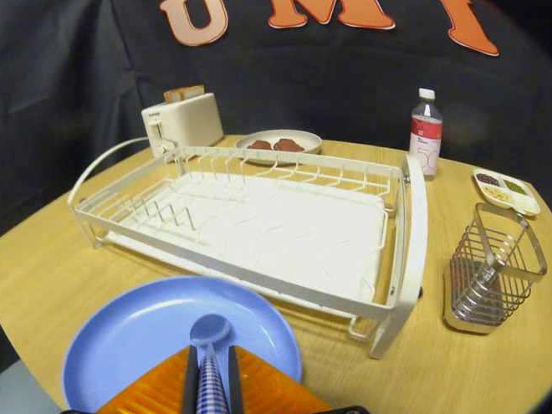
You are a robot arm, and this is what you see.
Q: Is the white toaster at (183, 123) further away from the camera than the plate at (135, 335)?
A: Yes
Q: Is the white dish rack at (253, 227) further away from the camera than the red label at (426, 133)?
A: No
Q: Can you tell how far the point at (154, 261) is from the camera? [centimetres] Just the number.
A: 29.3
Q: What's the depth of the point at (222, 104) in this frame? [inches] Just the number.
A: 33.0
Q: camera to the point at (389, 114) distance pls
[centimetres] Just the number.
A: 63.2
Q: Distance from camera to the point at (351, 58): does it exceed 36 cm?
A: Yes
